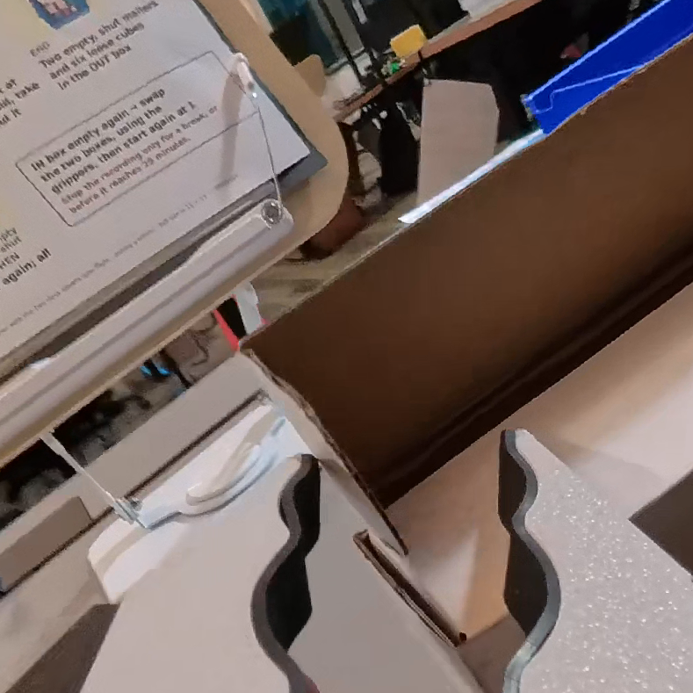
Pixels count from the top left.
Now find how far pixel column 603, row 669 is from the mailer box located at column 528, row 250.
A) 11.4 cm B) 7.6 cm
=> A
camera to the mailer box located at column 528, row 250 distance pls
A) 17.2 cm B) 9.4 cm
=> A
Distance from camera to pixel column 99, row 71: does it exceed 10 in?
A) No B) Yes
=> B
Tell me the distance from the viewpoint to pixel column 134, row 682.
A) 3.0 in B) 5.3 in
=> A
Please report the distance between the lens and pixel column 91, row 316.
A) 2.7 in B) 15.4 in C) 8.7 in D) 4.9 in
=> B
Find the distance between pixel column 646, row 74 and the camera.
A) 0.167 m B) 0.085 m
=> A
